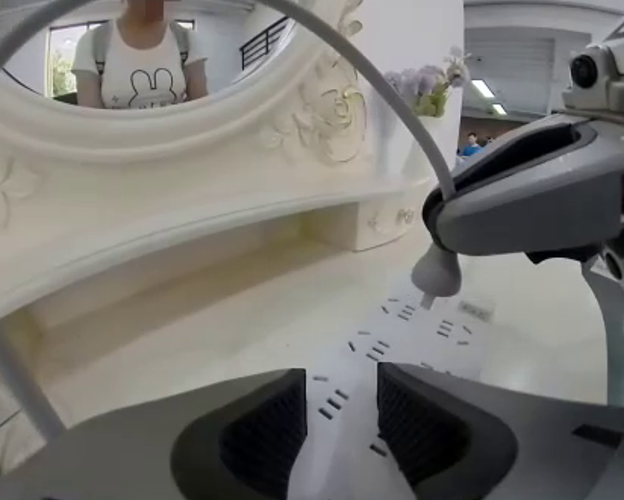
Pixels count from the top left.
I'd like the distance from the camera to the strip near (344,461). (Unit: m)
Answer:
Somewhere near 0.091 m.
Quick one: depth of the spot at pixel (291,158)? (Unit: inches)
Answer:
Around 12.5 in.
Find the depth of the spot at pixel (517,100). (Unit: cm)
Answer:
Roughly 297.3 cm from the viewpoint.
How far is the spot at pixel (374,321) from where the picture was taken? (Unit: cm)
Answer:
It's roughly 18.4 cm from the lens.
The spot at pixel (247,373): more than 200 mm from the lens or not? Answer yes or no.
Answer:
no
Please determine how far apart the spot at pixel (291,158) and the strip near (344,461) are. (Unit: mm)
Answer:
About 334 mm.
